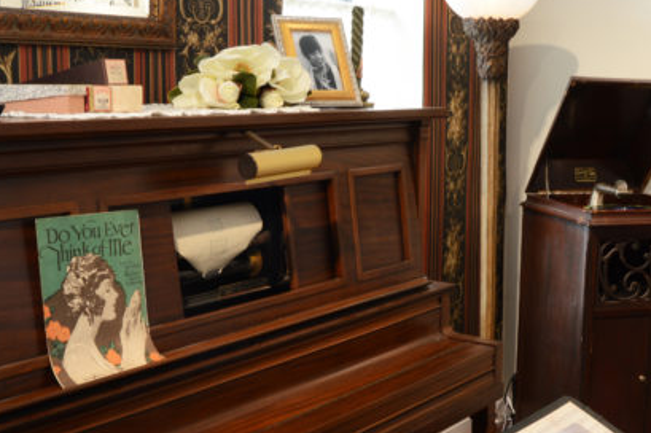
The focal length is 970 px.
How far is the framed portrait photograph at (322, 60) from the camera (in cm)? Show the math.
Edge pixels: (274, 16), (361, 102)
True size ~ 31.2 cm
Size in pixels = sqrt((361 - 274)**2 + (102 - 16)**2) = 122 px
Distance from the camera = focal length * true size / size in pixels = 970 * 31.2 / 122 = 248.1 cm
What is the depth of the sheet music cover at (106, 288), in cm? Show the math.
Edge pixels: (79, 214), (106, 378)
True size ~ 28.5 cm
Size in pixels = sqrt((106 - 79)**2 + (378 - 214)**2) = 166 px
Distance from the camera = focal length * true size / size in pixels = 970 * 28.5 / 166 = 166.5 cm
